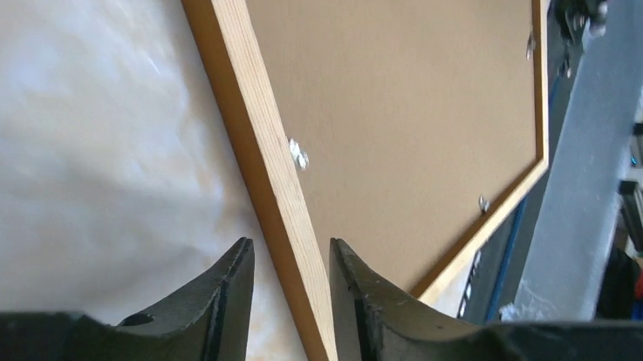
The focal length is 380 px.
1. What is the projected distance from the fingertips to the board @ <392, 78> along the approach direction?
11.5 centimetres
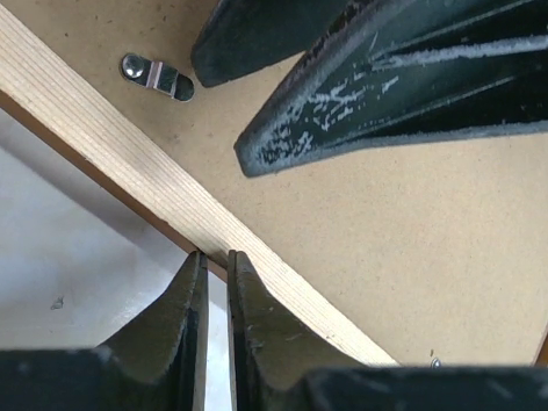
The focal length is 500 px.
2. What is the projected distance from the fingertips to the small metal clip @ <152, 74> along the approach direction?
3.3 centimetres
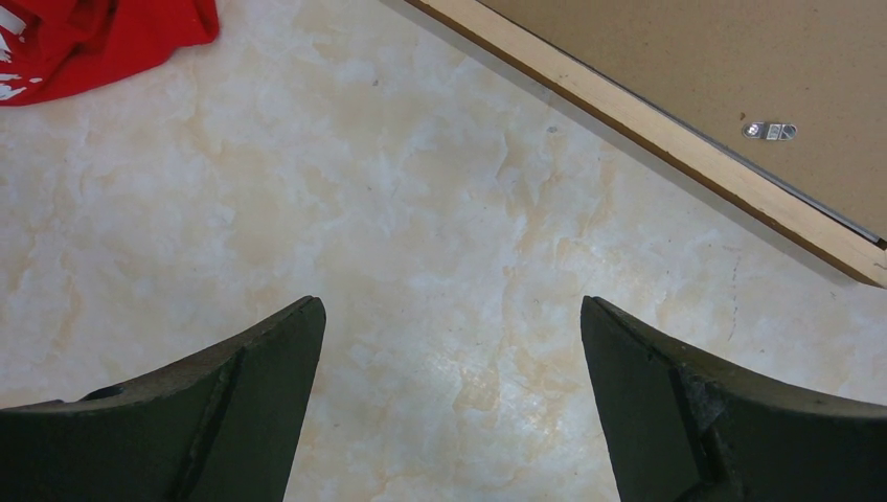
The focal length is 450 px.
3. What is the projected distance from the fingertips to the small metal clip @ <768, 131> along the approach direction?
11.8 centimetres
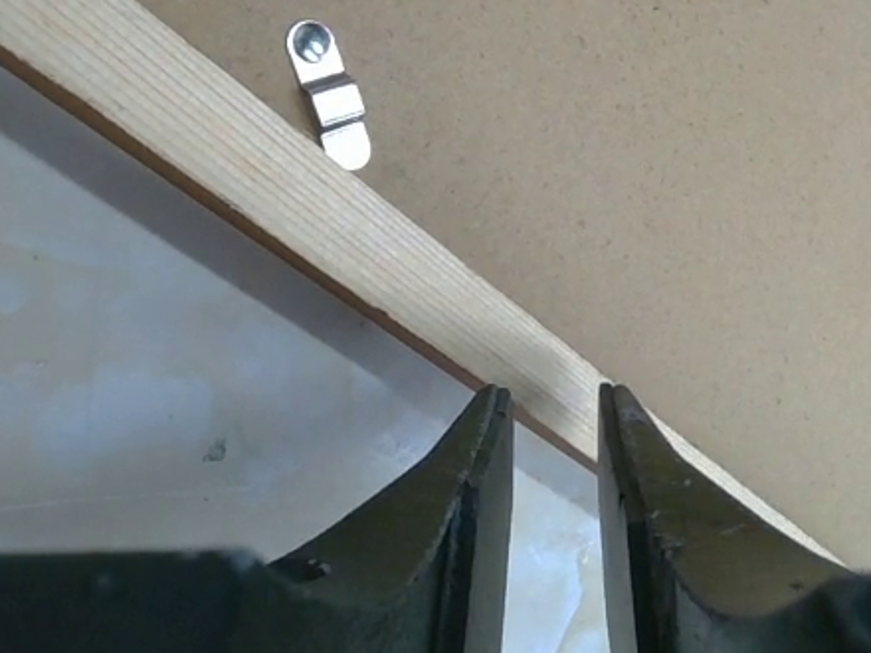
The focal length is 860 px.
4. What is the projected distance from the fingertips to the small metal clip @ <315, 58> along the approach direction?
3.1 centimetres
